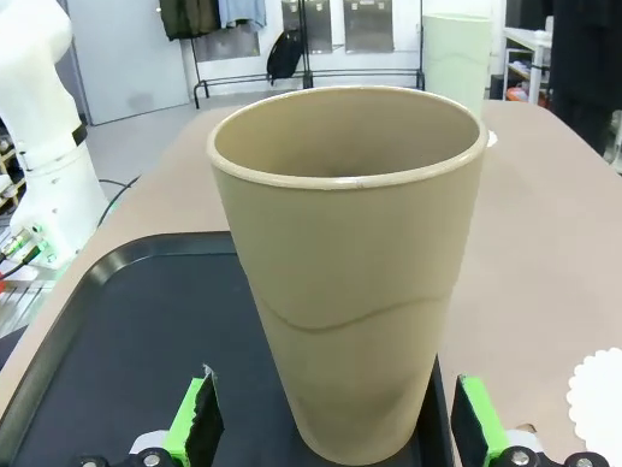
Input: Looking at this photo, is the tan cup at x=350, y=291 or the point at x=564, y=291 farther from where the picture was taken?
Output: the point at x=564, y=291
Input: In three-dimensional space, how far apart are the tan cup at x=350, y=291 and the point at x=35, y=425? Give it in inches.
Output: roughly 9.4 inches
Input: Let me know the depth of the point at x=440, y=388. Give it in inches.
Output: roughly 8.4 inches
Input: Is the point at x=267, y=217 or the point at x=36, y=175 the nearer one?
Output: the point at x=267, y=217
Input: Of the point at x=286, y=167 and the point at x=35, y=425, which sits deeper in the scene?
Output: the point at x=35, y=425
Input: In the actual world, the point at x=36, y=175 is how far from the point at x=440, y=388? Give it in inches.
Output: roughly 23.4 inches
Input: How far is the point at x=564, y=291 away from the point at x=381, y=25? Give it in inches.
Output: roughly 144.5 inches
